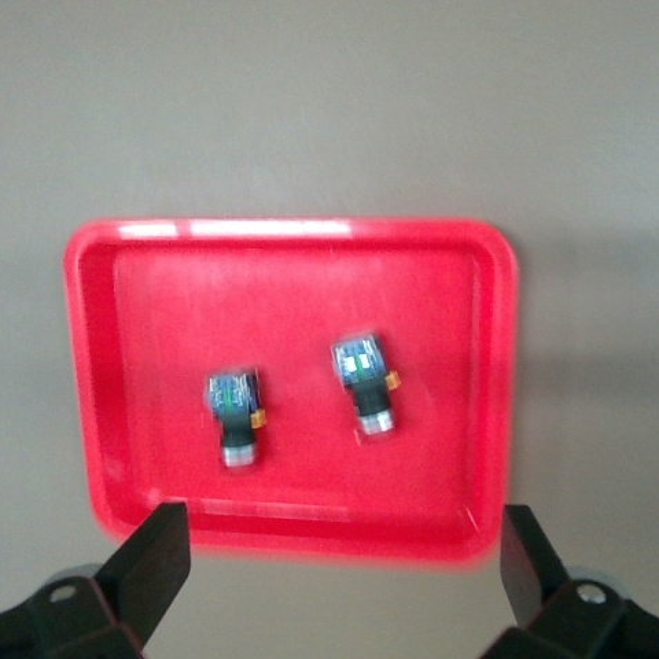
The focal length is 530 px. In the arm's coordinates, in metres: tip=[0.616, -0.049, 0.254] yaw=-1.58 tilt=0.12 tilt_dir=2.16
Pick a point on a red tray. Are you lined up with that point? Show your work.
Red tray: pixel (293, 246)
Where the gripper would land: (397, 364)
Gap right in the image ≈ -0.078 m
Gap up in the image ≈ 0.092 m
Image right, in the arm's axes = (cos(yaw), sin(yaw)) = (cos(-1.58), sin(-1.58)) = (-0.009, -1.000)
Image up, in the arm's axes = (-sin(yaw), cos(yaw)) = (1.000, -0.009)
Move = gap right × image right + gap up × image up = -0.078 × (-0.009, -1.000) + 0.092 × (1.000, -0.009) = (0.093, 0.077) m
Target = tip + move = (0.616, -0.049) + (0.093, 0.077) = (0.709, 0.028) m
Distance to move = √(0.093² + 0.077²) = 0.121 m
Lined up (within 0.02 m)? 0.121 ≥ 0.02, so no
